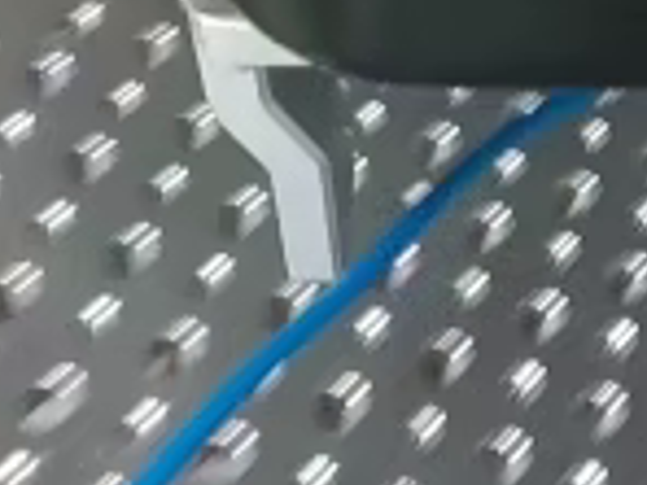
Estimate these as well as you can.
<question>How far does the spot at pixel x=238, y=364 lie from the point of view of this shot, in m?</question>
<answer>0.220 m</answer>
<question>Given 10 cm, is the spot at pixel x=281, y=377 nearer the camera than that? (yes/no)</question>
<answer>no</answer>
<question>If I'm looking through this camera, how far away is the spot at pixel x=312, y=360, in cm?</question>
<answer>22.2 cm</answer>
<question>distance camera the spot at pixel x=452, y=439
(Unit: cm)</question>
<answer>21.8 cm</answer>
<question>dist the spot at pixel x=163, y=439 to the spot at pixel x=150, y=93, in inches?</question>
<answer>2.7 in</answer>
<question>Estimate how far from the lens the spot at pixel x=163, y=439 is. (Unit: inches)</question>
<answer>8.3 in</answer>
